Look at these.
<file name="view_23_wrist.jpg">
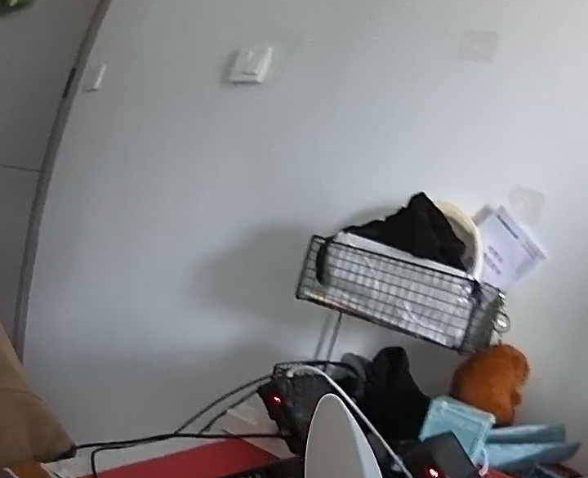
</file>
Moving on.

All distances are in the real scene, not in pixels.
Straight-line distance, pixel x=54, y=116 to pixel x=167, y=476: 53.5 inches.
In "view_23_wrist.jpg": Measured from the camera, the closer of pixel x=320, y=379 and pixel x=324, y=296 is pixel x=320, y=379.
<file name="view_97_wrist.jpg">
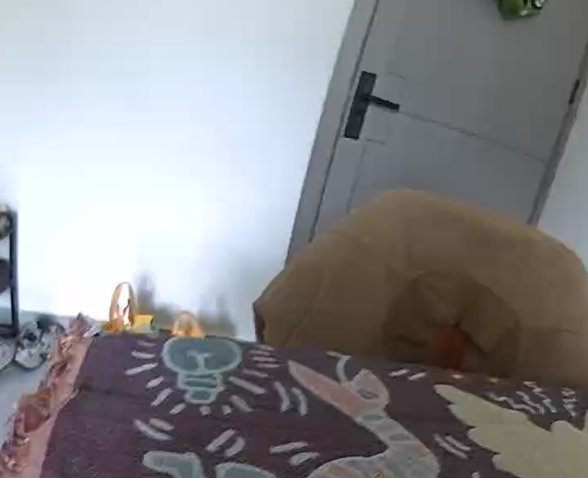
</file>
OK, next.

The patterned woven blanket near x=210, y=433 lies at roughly 13.9 inches from the camera.
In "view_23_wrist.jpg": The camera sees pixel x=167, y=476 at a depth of 18.6 inches.
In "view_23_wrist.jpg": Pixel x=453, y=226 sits 26.6 inches from the camera.
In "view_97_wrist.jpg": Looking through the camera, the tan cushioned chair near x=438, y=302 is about 27.9 inches away.
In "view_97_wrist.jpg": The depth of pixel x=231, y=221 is 65.3 inches.
